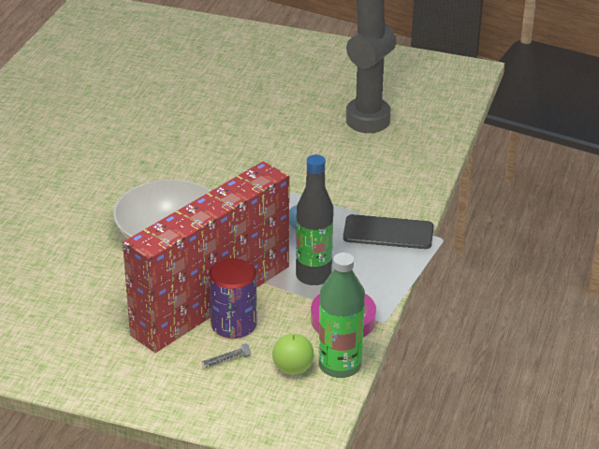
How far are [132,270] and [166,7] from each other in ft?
3.626

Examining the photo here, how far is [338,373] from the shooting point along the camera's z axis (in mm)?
2212

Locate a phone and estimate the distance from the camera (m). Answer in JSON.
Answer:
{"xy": [388, 231], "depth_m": 2.501}

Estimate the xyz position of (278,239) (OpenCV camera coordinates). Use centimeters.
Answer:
(-3.5, 2.5, 237.4)

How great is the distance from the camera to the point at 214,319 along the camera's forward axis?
2.277m

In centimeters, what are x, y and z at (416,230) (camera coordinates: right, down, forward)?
(20.3, 1.1, 250.4)

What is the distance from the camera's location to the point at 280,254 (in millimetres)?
2396

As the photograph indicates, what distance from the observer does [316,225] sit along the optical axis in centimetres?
232.0

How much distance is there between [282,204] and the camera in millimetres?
2338

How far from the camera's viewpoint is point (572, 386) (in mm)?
3512

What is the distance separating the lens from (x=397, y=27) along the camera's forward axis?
4.873m

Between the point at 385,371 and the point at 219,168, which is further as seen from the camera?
the point at 385,371

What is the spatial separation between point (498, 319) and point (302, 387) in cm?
159.3

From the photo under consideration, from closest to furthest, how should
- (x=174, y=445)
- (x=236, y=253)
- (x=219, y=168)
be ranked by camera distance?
(x=174, y=445) → (x=236, y=253) → (x=219, y=168)

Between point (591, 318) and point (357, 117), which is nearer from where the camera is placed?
point (357, 117)

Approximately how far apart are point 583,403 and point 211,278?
59.62 inches

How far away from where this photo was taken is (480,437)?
3.373 metres

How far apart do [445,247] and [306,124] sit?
49.30 inches
